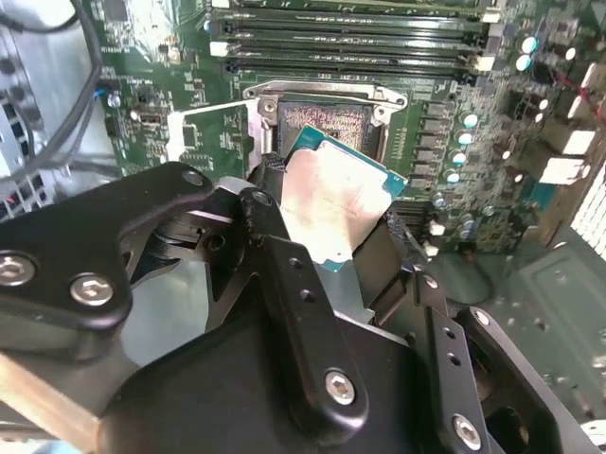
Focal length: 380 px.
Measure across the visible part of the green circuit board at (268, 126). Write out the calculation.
Actual size: about 28.5 cm
Opposite edges: (106, 126), (543, 126)
Size in pixels = 543 - 106 = 437 px
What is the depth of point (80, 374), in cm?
5.6
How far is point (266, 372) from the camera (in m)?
0.065
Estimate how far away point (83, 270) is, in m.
0.062
